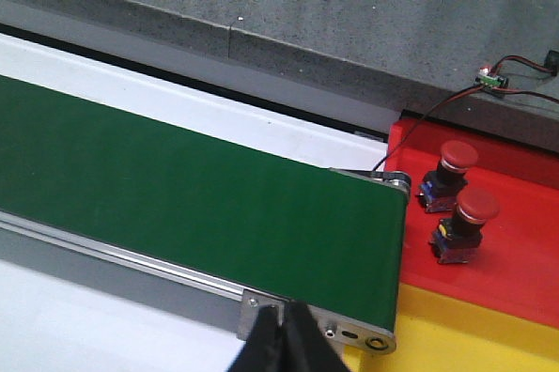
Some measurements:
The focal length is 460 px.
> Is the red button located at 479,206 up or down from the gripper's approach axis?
down
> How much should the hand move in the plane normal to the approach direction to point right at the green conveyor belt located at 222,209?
left 5.1 cm / down 5.8 cm
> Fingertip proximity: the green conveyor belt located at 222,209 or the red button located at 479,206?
the green conveyor belt
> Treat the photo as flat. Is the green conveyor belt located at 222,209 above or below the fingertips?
above
